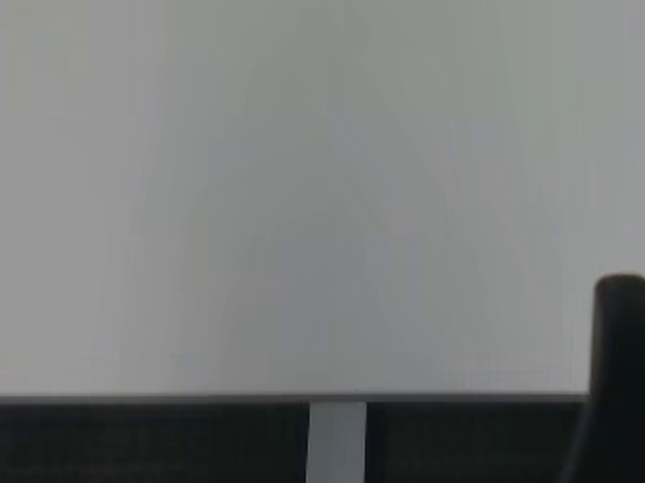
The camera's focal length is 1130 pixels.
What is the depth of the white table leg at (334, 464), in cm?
122.9
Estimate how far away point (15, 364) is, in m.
0.50
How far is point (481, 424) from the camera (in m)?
1.25
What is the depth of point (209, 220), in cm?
52.6
